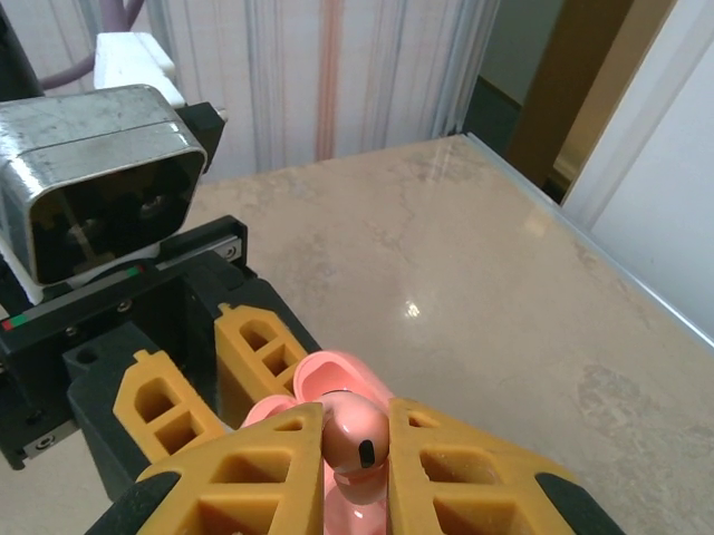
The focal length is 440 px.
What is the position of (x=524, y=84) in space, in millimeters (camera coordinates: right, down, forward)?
(1012, -1072, 2590)

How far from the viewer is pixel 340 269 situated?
535 mm

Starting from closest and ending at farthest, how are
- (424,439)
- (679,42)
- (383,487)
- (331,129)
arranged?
(424,439) < (383,487) < (679,42) < (331,129)

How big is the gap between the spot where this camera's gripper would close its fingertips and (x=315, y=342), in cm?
6.2

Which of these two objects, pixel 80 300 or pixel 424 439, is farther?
pixel 80 300

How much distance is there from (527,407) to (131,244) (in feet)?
1.360

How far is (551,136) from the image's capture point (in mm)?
1745

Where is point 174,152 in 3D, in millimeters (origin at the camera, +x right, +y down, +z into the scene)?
(-41, -26, 100)

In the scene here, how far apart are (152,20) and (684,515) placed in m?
0.742

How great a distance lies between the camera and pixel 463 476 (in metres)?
0.073

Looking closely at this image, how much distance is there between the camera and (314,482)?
0.063 m

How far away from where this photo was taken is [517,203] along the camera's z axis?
2.177 ft

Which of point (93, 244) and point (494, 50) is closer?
point (93, 244)

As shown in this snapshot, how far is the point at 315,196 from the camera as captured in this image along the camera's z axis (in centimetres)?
62.8

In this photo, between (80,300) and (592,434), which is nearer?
(80,300)

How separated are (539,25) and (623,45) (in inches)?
85.43

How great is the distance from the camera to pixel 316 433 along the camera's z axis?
0.077 m

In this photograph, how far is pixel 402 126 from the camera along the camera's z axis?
80.1 centimetres

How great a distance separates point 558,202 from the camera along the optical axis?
75.7 centimetres

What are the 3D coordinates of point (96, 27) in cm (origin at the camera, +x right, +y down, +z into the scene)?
(-29.5, -27.2, 49.9)

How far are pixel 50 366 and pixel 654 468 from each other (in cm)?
47.9

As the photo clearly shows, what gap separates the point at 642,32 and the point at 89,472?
0.781 m

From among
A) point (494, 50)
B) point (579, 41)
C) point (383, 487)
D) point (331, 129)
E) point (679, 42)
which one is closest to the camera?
point (383, 487)

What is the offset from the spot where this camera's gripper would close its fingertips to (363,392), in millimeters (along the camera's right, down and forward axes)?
(2, 2, 28)

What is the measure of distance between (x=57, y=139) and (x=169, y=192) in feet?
0.089

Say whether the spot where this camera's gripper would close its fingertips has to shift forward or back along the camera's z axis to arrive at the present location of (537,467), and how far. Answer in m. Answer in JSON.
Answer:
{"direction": "back", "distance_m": 0.029}

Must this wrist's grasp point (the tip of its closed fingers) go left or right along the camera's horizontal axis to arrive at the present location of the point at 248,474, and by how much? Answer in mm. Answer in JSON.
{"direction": "left", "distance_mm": 19}
